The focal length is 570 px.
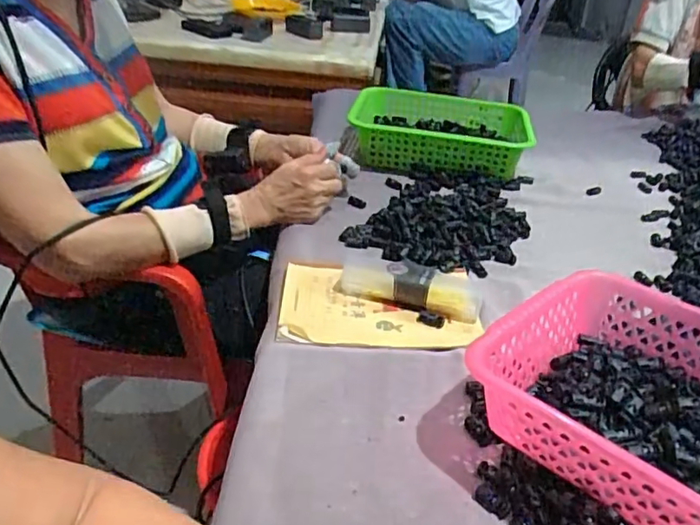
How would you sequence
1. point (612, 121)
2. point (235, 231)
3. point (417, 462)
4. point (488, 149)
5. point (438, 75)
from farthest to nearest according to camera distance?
point (438, 75)
point (612, 121)
point (488, 149)
point (235, 231)
point (417, 462)

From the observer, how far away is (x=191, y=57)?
72.61 inches

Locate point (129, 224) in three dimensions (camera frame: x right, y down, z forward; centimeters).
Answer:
(-24.4, -4.1, 68.6)

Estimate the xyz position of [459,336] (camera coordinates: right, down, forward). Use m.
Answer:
(0.116, 0.078, 0.579)

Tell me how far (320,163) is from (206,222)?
17.4 centimetres

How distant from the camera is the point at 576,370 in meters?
0.48

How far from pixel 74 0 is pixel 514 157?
62.3 centimetres

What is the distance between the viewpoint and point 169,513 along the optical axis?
0.34m

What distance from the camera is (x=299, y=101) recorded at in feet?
5.81

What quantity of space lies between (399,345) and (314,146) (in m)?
0.39

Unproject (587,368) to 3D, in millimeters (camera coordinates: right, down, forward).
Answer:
(216, 96, 486)

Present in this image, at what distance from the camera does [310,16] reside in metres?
2.06

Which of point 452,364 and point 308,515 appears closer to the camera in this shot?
point 308,515

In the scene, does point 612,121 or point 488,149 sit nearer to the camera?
point 488,149

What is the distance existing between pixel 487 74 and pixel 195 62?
1415mm

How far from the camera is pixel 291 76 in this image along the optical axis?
1776mm

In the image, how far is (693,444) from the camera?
38.5 cm

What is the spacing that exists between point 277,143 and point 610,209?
0.54 metres

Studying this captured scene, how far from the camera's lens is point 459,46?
8.083ft

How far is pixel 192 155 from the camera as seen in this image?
872 mm

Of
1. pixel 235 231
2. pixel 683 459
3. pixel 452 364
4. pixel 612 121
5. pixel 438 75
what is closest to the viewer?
pixel 683 459

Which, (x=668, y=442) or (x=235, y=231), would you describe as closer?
(x=668, y=442)

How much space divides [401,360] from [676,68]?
41.65 inches
